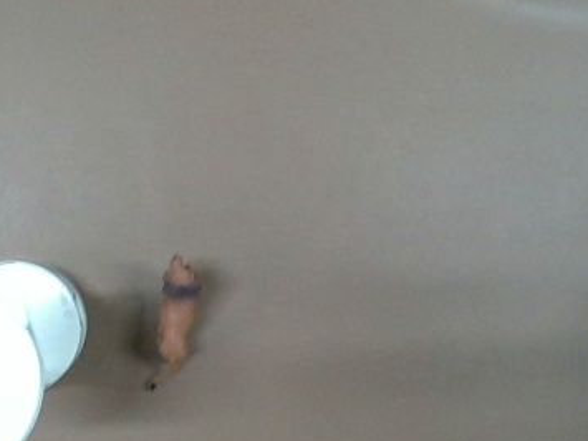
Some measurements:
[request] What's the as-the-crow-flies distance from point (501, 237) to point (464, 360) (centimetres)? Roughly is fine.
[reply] approx. 13 cm
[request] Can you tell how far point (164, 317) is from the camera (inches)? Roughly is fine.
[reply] approx. 22 in
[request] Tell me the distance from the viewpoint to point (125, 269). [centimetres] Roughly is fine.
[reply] approx. 59 cm
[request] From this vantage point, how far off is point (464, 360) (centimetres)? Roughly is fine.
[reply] approx. 65 cm
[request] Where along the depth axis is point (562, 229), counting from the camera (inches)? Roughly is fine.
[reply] approx. 26 in
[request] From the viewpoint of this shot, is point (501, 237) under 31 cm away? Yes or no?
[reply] no
